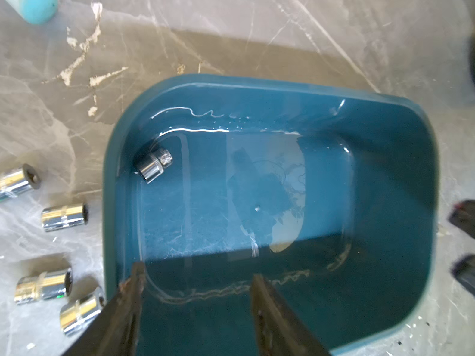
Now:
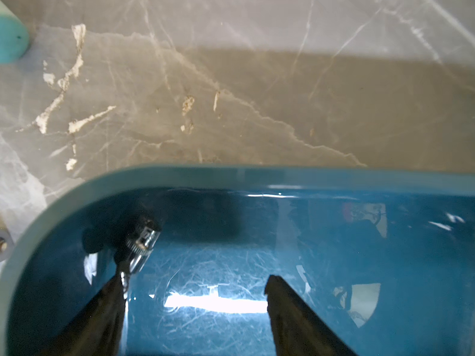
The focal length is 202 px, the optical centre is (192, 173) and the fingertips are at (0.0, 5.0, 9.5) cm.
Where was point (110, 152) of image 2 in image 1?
[124, 102]
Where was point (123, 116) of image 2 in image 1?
[134, 75]
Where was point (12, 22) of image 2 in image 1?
out of view
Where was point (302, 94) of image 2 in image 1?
[251, 67]
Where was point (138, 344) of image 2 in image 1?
[154, 251]
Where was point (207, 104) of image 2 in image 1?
[194, 70]
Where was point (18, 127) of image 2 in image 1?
[44, 79]
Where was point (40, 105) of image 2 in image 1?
[64, 62]
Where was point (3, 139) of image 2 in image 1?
[29, 89]
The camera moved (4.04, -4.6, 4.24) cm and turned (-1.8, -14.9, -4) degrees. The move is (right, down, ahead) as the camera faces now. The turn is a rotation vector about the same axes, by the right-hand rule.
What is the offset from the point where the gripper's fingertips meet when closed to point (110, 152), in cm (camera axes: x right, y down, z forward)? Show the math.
Match in image 1: (124, 102)
Lens distortion: small
Without the rotation = (124, 102) rotated by (1.8, 14.9, 4) degrees = (183, 96)
Shift in x = 183 - 110 = 73 px
Pixels from centre = 183 - 192 = -9 px
Depth = (focal length * move right - pixels from centre * move ahead) / shift = (202 * 4.04 - (-9) * 4.24) / 73 = (816.08 - (-38.16)) / 73 = 854.24 / 73 = 11.7 cm
Right of the camera = (x - centre x) * depth / focal length = (110 - 192) * 11.7 / 202 = -4.7 cm
Down from the camera = (y - centre y) * depth / focal length = (152 - 173) * 11.7 / 202 = -1.2 cm
Offset = (right, down, depth) - fingertips = (-4.7, -1.2, 11.7) - (0.0, 5.0, 9.5) = (-4.7, -6.2, 2.2) cm
Between the fingers? no
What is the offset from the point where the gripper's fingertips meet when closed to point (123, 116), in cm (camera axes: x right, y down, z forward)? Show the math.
Match in image 1: (134, 75)
Lens distortion: small
Without the rotation = (134, 75) rotated by (1.8, 14.9, 4) degrees = (195, 69)
Shift in x = 195 - 123 = 72 px
Pixels from centre = 195 - 192 = 3 px
Depth = (focal length * move right - pixels from centre * move ahead) / shift = (202 * 4.04 - 3 * 4.24) / 72 = (816.08 - 12.72) / 72 = 803.36 / 72 = 11.2 cm
Right of the camera ~ -3.9 cm
Down from the camera ~ -2.9 cm
Offset = (right, down, depth) - fingertips = (-3.9, -2.9, 11.2) - (0.0, 5.0, 9.5) = (-3.9, -7.9, 1.7) cm
Between the fingers? no
